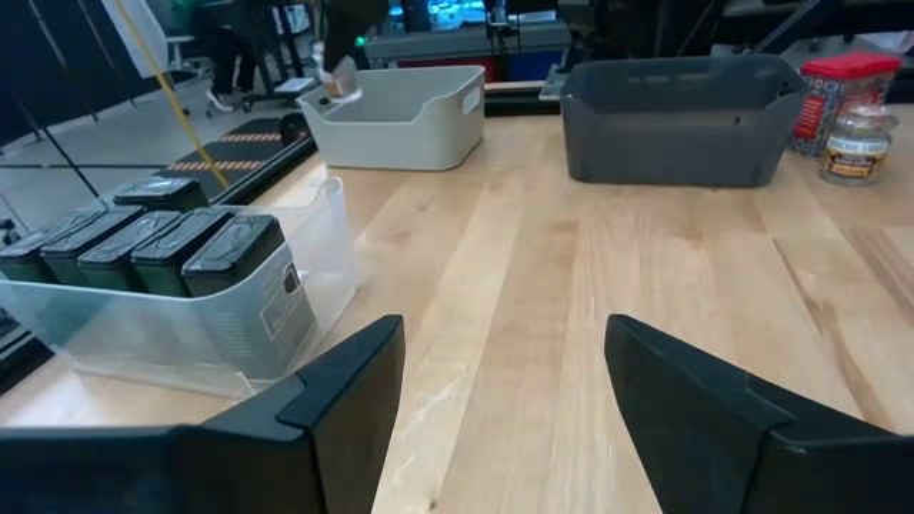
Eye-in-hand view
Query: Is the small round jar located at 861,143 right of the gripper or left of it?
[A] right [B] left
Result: [A] right
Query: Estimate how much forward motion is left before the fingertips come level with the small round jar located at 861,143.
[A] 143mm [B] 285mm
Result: [B] 285mm
